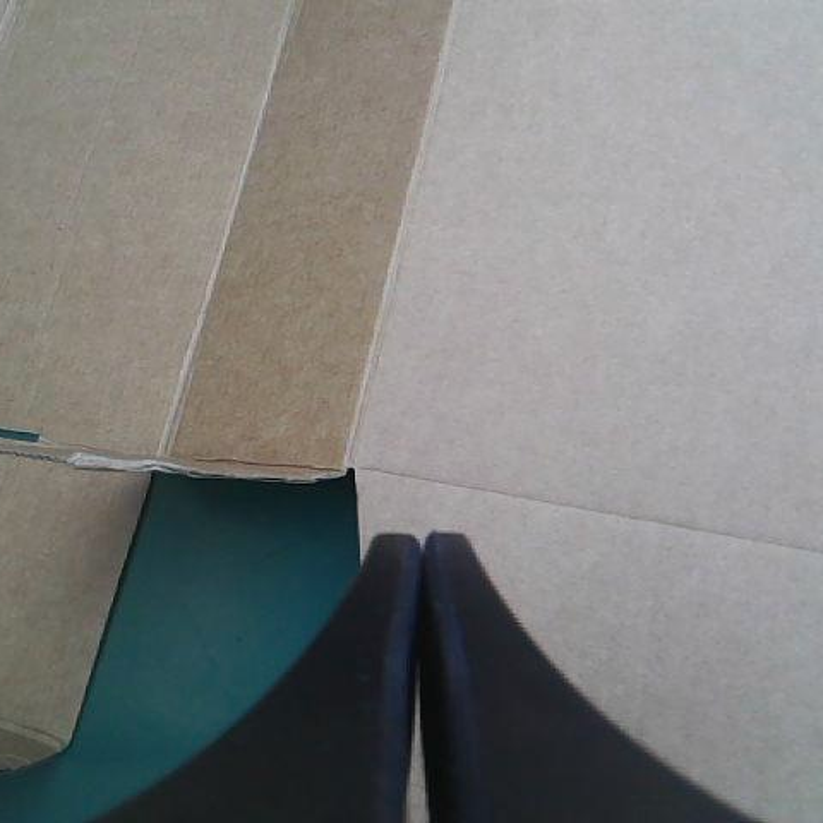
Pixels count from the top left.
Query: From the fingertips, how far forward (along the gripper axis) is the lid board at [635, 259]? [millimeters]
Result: 176 mm
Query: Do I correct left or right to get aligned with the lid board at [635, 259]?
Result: right
